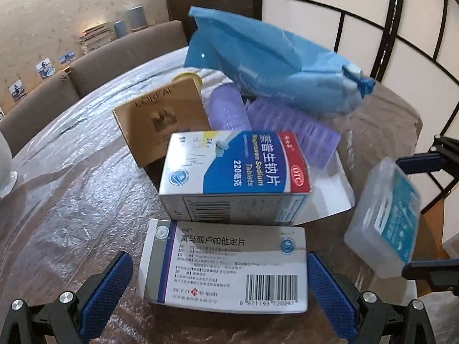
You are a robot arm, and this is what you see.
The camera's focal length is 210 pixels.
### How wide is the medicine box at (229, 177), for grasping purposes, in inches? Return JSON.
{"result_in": 2.0}

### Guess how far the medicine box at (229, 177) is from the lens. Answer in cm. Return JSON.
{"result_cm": 9.6}

